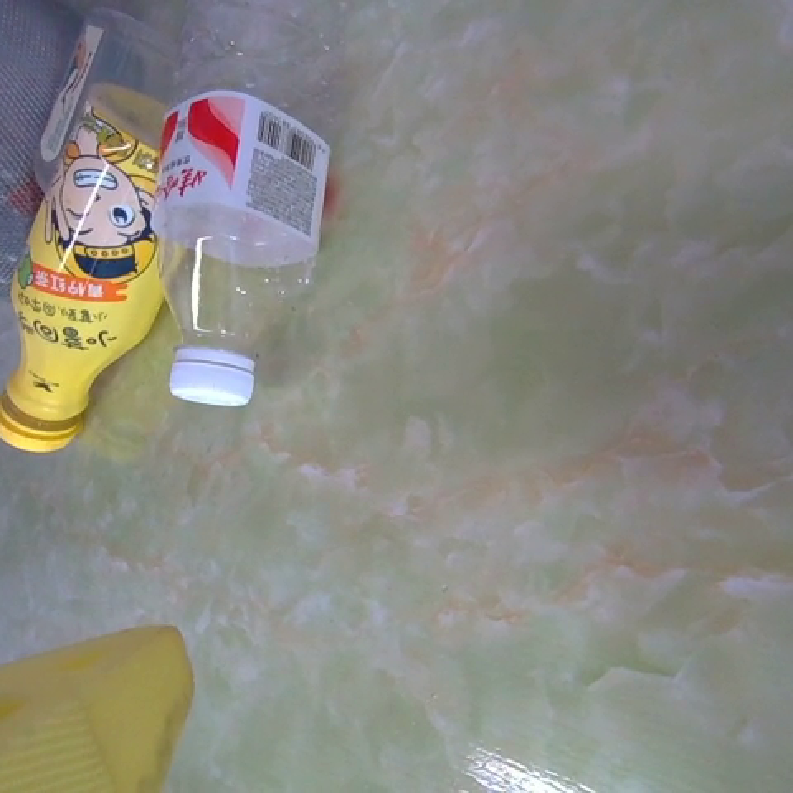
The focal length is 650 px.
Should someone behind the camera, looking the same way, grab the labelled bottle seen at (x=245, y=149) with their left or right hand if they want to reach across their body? Right
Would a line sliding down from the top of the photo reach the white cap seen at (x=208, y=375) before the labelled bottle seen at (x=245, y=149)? No
